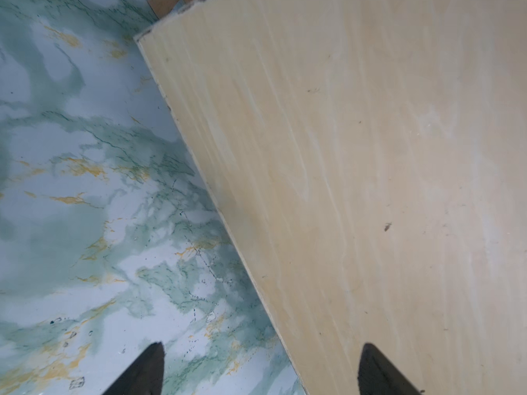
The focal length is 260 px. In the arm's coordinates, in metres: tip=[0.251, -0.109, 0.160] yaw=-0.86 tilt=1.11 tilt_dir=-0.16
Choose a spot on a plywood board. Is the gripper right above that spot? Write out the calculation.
Plywood board: pixel (399, 127)
Spot straight below the gripper: (72, 310)
Error right in the picture ≈ 0.055 m
Error up in the picture ≈ 0.091 m
Picture right, in the arm's axes = (cos(yaw), sin(yaw)) = (cos(-0.86), sin(-0.86)) = (0.652, -0.758)
Picture up, in the arm's axes = (-sin(yaw), cos(yaw)) = (0.758, 0.652)
Move = error right · picture right + error up · picture up = 0.055 · (0.652, -0.758) + 0.091 · (0.758, 0.652) = (0.105, 0.018) m
New position = tip + move = (0.251, -0.109) + (0.105, 0.018) = (0.356, -0.091) m
Distance to move = √(0.105² + 0.018²) = 0.107 m
Lined up (within 0.02 m)? 0.107 ≥ 0.02, so no
